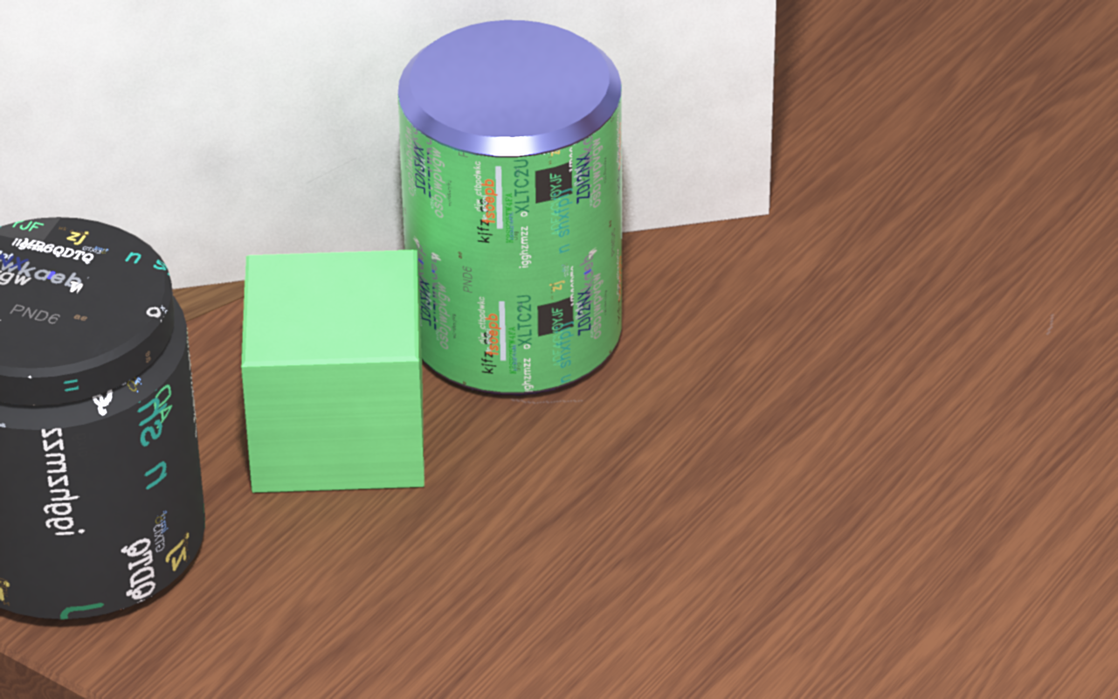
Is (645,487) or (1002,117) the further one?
(1002,117)

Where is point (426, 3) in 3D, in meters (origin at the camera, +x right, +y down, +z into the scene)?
(-0.045, -0.117, 1.266)

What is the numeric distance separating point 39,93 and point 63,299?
0.130 m

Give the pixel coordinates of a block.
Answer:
(333, 370)

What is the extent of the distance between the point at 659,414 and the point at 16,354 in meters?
0.242

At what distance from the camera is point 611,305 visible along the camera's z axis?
1.276 m

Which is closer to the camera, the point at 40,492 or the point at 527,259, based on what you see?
the point at 40,492

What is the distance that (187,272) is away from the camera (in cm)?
132.1

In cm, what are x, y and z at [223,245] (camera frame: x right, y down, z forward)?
(-11.8, -3.6, 131.6)

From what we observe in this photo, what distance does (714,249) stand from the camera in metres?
1.339

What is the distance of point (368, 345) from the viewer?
1212mm

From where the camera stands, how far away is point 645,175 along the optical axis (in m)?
1.332

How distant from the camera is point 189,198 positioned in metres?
1.300

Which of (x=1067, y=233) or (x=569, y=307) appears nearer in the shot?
(x=569, y=307)

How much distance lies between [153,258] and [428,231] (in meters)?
0.112

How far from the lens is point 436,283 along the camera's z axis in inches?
49.42

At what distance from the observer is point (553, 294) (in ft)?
4.097

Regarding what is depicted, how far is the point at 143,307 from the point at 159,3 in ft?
0.459
